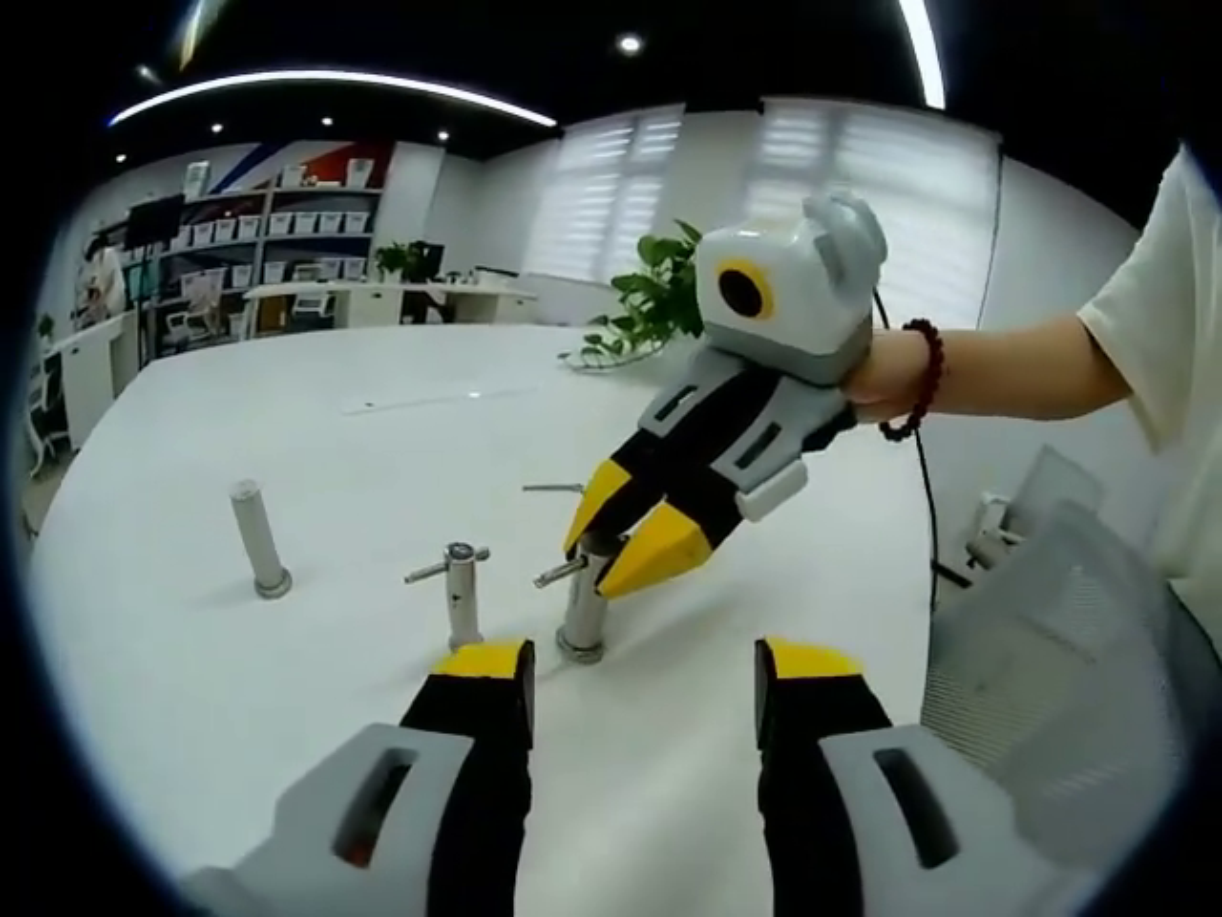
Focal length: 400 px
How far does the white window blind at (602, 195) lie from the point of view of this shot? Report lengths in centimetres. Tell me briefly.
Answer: About 305.1 centimetres.
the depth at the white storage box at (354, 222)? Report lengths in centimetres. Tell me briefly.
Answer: Looks like 319.5 centimetres.
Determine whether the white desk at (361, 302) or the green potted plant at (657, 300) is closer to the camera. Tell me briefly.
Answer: I'd say the green potted plant.
